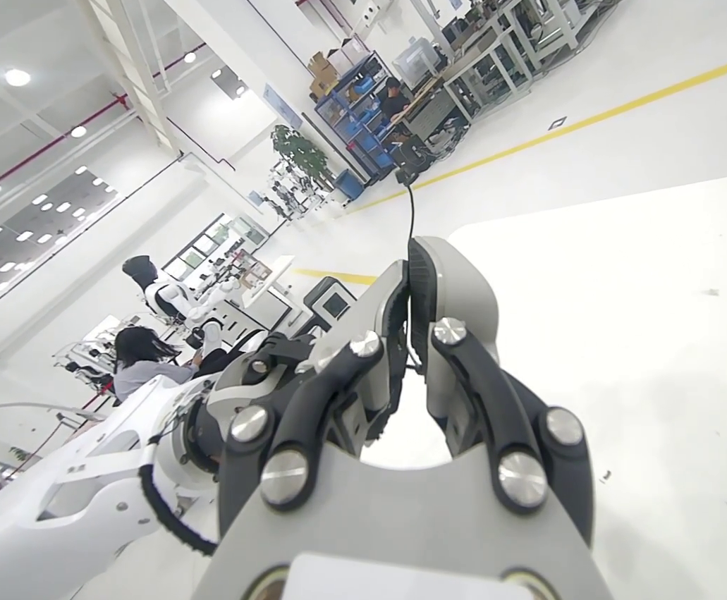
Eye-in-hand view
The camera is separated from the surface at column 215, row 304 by 9 ft.
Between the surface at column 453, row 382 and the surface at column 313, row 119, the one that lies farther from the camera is the surface at column 313, row 119.
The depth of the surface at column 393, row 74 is 13 ft.
